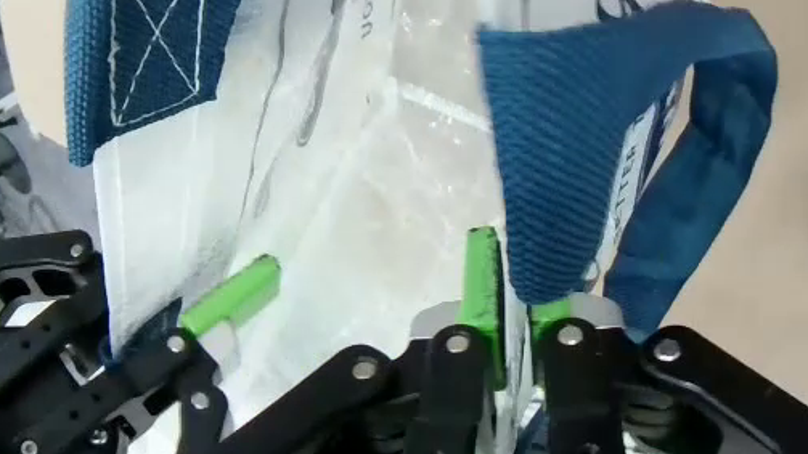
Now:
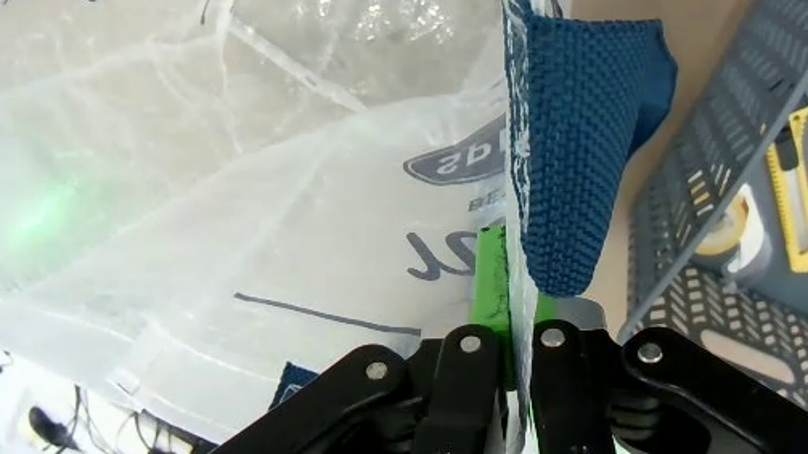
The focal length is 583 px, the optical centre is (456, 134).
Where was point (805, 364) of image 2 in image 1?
out of view
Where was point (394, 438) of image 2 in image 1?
on the gripper
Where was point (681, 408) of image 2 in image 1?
on the gripper
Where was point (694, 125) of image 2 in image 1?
out of view
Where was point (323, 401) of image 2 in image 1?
on the gripper
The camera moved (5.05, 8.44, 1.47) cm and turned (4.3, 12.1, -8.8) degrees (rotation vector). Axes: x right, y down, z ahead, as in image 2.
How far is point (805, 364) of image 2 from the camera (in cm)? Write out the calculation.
Same point in image 1: out of view, so can't triangulate
Depth ≈ 33.3 cm
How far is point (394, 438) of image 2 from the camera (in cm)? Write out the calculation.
Same point in image 1: it moves with the camera, so can't triangulate
Depth ≈ 10.3 cm
